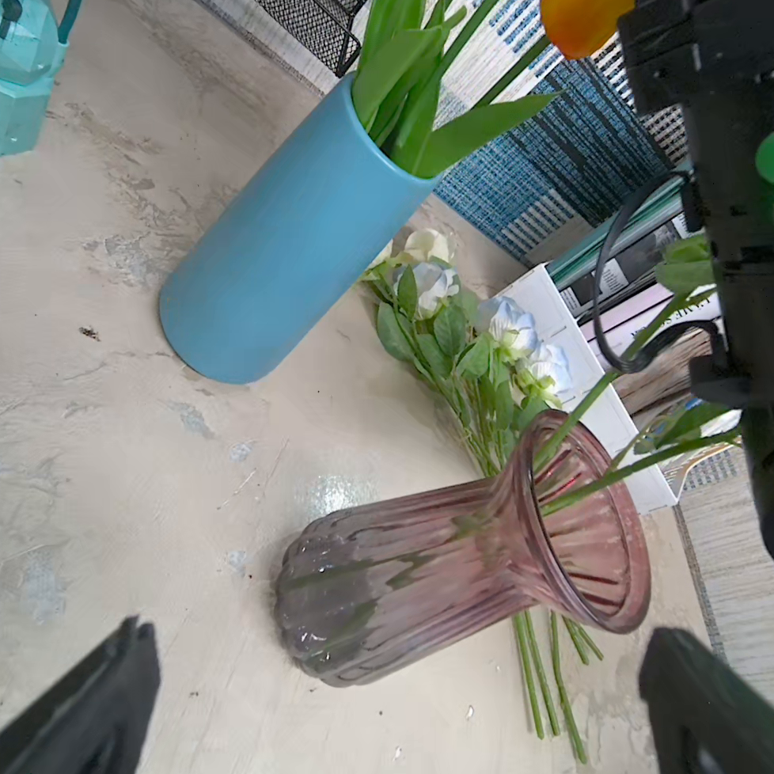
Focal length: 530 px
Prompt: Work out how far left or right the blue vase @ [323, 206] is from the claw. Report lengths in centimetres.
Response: From here, 4.4 cm to the left.

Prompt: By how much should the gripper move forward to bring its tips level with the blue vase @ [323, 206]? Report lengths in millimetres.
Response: The blue vase @ [323, 206]: 220 mm.

